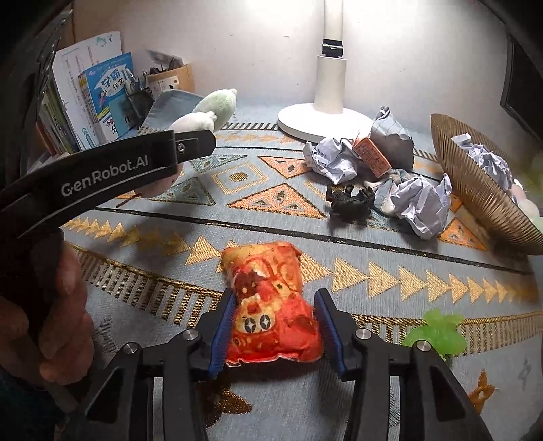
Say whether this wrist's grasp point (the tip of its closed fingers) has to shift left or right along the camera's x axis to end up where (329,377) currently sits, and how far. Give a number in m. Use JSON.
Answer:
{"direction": "right", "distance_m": 0.031}

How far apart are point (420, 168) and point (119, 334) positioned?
1.228ft

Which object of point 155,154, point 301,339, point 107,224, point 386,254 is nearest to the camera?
point 155,154

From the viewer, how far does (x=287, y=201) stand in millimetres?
183

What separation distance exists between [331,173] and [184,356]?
0.189 m

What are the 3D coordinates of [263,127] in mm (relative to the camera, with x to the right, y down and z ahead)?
(-16, -174, 287)

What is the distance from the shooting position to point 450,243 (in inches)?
5.83

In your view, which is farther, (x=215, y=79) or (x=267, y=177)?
(x=215, y=79)

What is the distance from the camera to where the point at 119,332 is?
0.365 feet

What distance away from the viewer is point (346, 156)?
18.5 centimetres

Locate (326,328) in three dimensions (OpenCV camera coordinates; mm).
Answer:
(24, 40, 87)

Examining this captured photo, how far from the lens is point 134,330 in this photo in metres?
0.113

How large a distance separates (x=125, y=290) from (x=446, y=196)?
10.76 inches

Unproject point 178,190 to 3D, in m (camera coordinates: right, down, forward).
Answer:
(-0.101, -0.052, 0.201)

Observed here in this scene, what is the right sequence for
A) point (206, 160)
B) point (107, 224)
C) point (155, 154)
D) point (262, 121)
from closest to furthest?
point (155, 154) < point (107, 224) < point (206, 160) < point (262, 121)

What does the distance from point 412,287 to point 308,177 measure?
0.141 m

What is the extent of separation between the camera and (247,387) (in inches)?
3.77

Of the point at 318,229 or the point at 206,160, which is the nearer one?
the point at 318,229

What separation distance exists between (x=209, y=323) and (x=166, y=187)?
0.296 feet

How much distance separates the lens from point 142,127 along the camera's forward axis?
1.016 ft

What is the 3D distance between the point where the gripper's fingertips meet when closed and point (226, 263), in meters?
0.038

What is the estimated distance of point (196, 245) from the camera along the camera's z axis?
0.514 feet

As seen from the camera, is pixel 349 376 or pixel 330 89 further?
pixel 330 89

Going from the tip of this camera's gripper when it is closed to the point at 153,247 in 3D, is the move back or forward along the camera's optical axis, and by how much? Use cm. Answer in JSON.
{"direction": "forward", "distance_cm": 2.8}

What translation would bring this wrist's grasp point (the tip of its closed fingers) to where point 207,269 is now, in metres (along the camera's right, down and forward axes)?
(-0.049, -0.015, 0.015)

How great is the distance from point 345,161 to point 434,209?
0.319ft

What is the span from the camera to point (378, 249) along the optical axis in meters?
0.149
